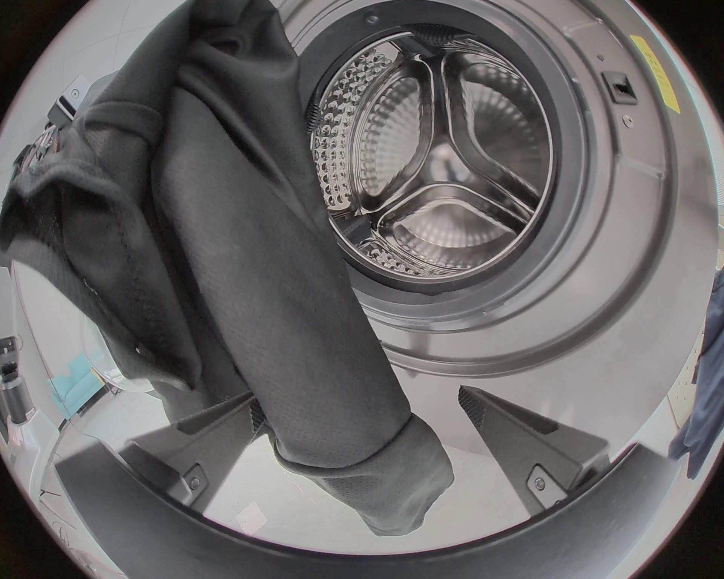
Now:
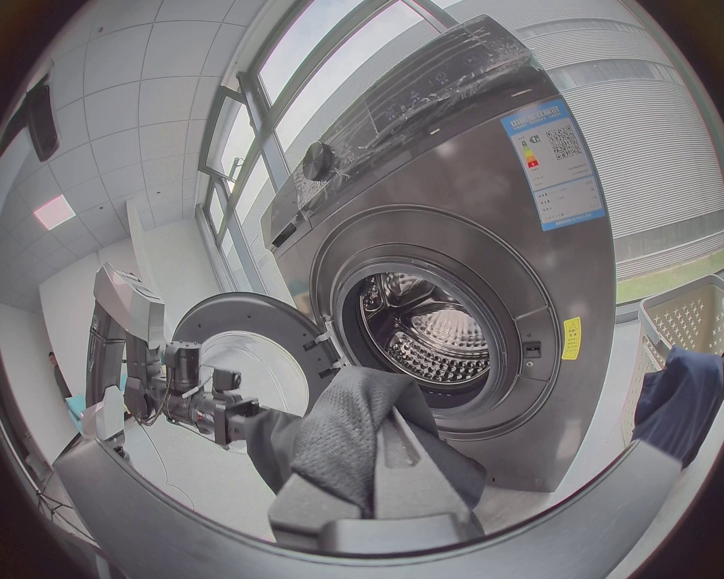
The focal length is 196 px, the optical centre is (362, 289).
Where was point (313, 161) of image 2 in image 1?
out of view
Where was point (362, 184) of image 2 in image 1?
out of view
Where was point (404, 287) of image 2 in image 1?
[383, 179]
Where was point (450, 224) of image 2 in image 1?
out of view
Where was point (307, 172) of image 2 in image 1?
out of view
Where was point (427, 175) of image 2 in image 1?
out of view
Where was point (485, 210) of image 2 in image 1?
out of view
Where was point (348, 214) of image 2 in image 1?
out of view
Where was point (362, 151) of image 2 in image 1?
out of view
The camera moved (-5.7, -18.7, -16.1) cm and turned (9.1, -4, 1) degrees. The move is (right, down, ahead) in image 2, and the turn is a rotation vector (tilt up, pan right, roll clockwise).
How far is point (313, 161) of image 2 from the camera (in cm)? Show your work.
In image 1: out of view, so can't triangulate
Depth by eye ≈ 25.2 cm
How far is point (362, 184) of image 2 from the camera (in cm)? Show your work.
In image 1: out of view, so can't triangulate
Depth by eye ≈ 23.5 cm
